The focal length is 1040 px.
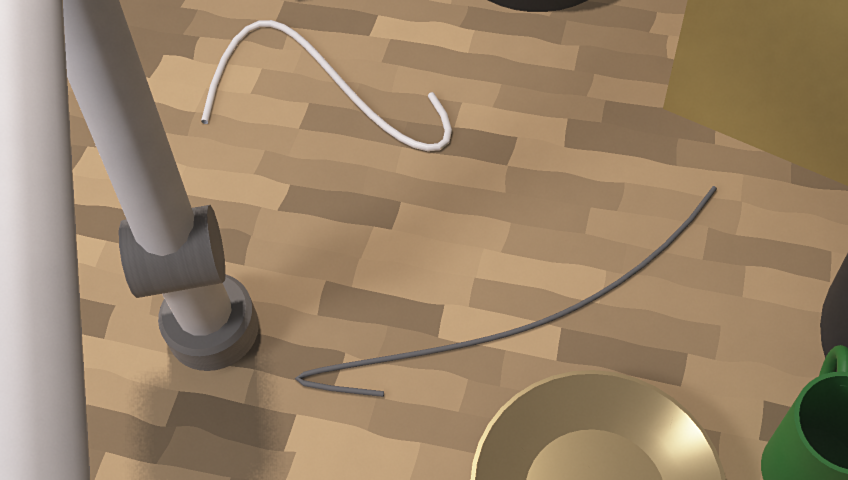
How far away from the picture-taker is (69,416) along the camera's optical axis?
359 mm

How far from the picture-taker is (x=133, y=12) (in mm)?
1019

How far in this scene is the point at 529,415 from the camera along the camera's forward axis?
2.511 feet

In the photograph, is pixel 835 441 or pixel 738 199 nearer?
pixel 835 441

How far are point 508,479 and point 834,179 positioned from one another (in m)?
0.382

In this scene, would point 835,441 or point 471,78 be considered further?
point 471,78

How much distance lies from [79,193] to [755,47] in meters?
0.577

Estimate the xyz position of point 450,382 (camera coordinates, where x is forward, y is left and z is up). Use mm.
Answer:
(799, -20, -109)

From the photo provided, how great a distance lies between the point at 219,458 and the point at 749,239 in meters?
0.454

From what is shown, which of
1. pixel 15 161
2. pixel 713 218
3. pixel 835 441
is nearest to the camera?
pixel 15 161

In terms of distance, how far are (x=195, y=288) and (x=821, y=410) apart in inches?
17.66

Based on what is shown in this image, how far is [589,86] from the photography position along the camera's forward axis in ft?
3.088

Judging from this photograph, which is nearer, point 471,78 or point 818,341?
point 818,341

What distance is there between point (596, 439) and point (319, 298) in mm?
246

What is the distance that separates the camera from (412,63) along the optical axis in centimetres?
96.6

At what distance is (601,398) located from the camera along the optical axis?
30.32 inches

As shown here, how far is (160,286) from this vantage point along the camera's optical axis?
2.328ft

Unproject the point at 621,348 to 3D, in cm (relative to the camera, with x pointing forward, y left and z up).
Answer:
(80.6, -15.3, -8.4)

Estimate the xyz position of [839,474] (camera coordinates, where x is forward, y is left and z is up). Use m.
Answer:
(0.654, -0.260, -0.147)

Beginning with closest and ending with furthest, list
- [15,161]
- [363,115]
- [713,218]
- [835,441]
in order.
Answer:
1. [15,161]
2. [835,441]
3. [713,218]
4. [363,115]

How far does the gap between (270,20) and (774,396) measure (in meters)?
0.566

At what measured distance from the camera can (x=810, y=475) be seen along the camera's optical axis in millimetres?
676

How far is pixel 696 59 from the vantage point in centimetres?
85.4
